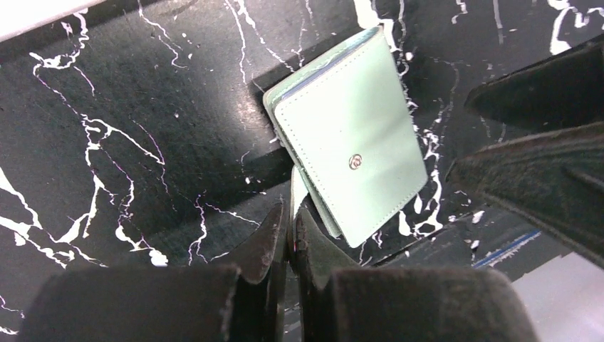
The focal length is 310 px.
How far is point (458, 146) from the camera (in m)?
0.224
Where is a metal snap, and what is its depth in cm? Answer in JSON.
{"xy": [355, 160], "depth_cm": 17.1}
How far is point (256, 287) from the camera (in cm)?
4.3
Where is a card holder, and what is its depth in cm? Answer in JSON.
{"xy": [336, 106], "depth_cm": 15.6}
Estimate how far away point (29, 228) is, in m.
0.152
